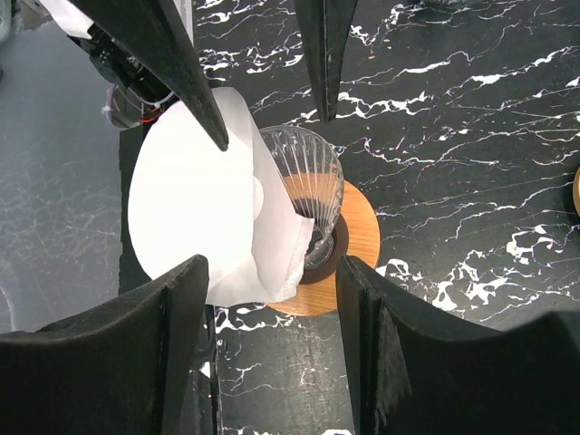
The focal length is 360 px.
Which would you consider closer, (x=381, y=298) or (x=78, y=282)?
(x=381, y=298)

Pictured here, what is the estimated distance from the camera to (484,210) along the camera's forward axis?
35.2 cm

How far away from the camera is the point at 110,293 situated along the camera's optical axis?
0.445 metres

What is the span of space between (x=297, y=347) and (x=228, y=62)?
1.271 ft

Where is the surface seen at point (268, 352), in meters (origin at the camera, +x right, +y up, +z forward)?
(-0.023, -0.137, 0.371)

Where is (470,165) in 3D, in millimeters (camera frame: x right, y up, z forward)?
(187, 58, 369)

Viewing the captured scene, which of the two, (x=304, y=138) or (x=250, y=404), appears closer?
(x=304, y=138)

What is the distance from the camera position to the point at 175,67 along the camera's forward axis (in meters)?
0.119

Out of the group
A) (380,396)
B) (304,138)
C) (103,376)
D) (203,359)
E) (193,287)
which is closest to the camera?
(103,376)

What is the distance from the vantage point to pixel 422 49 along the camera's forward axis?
1.380 feet

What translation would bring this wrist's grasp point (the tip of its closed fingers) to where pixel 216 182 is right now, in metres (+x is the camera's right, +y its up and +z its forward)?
(-0.025, 0.034, 0.009)

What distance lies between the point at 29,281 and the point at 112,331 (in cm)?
54.1

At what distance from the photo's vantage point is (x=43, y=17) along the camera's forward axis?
66.0cm

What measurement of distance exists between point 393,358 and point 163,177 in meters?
0.140

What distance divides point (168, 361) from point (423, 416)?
65 millimetres

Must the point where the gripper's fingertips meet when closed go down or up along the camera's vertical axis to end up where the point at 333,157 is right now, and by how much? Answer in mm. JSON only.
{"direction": "up", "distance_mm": 49}

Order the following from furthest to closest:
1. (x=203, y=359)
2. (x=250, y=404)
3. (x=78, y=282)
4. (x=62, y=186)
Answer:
(x=62, y=186), (x=78, y=282), (x=203, y=359), (x=250, y=404)

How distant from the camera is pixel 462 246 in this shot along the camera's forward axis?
1.143 feet

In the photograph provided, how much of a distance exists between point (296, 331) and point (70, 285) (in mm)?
316

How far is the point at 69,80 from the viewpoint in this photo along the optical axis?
0.589 metres

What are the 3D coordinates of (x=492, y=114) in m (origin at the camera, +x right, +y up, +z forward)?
(0.215, 0.113, 0.377)

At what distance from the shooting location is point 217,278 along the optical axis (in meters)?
0.143

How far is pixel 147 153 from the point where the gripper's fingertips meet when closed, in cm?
9.0

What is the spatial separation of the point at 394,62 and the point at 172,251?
14.95 inches

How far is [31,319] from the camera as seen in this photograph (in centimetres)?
47.2

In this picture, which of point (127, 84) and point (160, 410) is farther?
point (127, 84)

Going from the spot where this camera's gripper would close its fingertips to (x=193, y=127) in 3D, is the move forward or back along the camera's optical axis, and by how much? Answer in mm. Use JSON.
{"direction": "forward", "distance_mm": 22}
